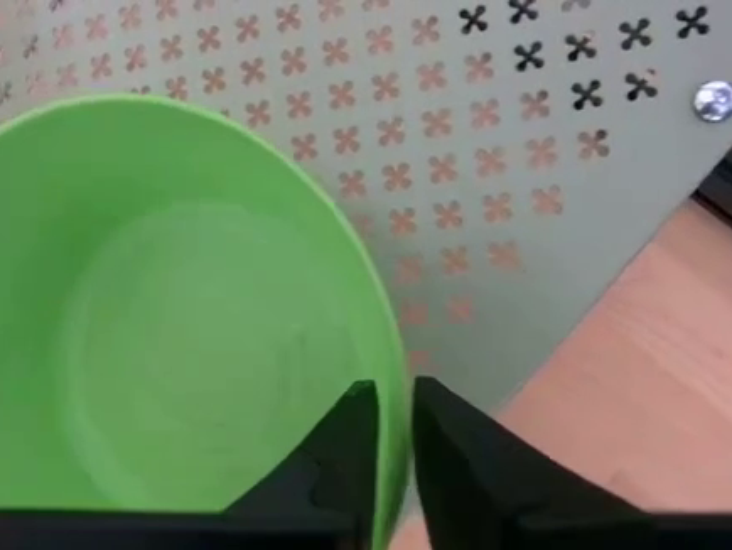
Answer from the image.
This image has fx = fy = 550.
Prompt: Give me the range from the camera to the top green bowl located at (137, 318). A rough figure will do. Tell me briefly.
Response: It's roughly 14 cm from the lens.

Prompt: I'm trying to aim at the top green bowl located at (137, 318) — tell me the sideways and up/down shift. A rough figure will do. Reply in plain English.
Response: Needs 6 cm to the left and 0 cm up to point at the top green bowl located at (137, 318).

